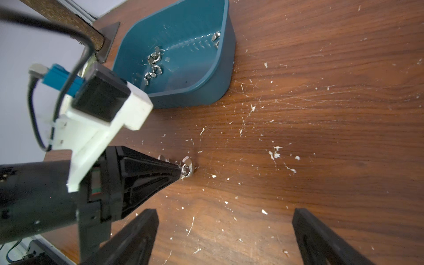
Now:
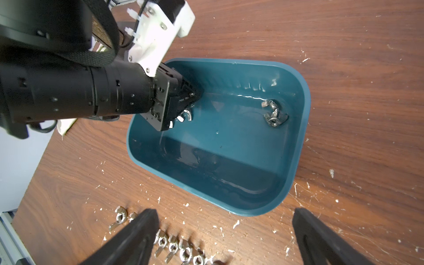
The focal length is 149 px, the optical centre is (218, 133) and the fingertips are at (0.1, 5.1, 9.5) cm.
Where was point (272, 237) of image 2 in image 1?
[229, 128]
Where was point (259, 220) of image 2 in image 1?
[218, 120]
